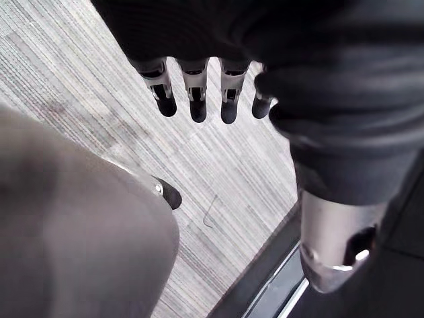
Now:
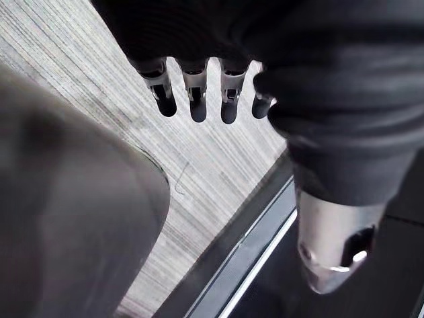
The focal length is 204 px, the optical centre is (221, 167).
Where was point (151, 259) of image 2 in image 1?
[178, 294]
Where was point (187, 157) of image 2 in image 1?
[215, 190]
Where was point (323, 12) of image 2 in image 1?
on the gripper
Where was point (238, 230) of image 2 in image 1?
[267, 268]
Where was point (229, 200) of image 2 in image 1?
[255, 234]
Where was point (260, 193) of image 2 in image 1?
[286, 228]
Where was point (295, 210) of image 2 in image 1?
hidden
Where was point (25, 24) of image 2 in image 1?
[82, 73]
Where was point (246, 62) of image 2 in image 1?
on the gripper
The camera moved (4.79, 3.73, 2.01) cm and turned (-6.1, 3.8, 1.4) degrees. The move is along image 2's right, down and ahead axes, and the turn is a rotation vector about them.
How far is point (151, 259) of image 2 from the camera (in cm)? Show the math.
Same point in image 1: (178, 294)
Lens distortion: small
Without the rotation = (178, 294) rotated by (6.1, -3.8, -1.4) degrees = (169, 268)
Parallax in x = 169 - 151 = 18 px
Pixels from centre = 169 - 221 = -52 px
Depth = (focal length · move right - pixels from centre · move ahead) / parallax = (204 · 4.79 - (-52) · 2.01) / 18 = (977.16 - (-104.52)) / 18 = 1081.68 / 18 = 60.1 cm
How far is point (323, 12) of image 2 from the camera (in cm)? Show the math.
Same point in image 1: it moves with the camera, so can't triangulate
Depth by eye ≈ 4.3 cm
